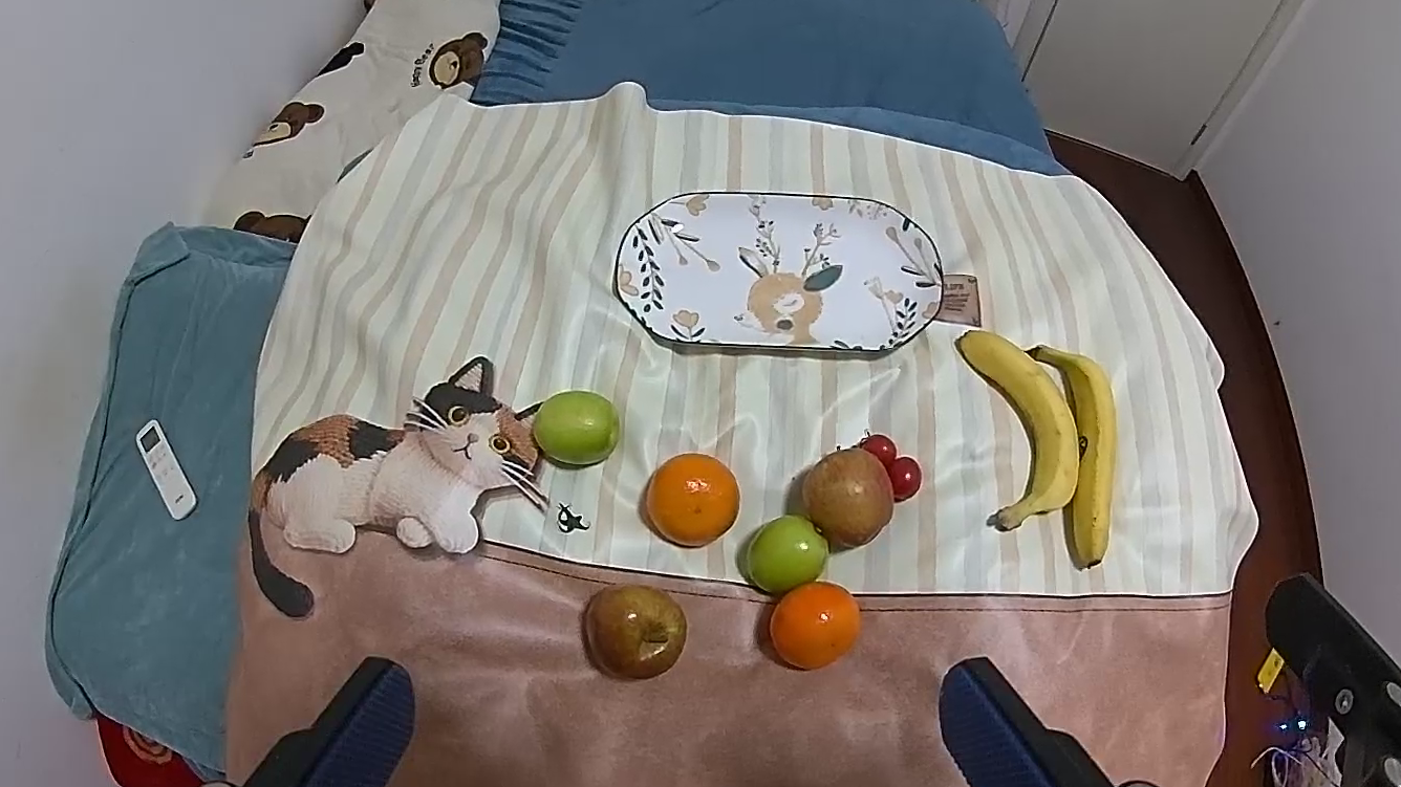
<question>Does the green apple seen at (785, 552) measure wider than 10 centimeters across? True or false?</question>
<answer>False.</answer>
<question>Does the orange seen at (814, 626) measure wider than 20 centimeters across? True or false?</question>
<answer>False.</answer>
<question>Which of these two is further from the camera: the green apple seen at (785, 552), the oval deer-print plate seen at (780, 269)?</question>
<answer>oval deer-print plate</answer>
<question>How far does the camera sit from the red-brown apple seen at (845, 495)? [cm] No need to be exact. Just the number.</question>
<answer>41</answer>
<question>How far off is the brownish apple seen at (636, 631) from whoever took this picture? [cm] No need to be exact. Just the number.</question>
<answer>39</answer>
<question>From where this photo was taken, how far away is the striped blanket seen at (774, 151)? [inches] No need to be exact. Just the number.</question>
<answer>22</answer>
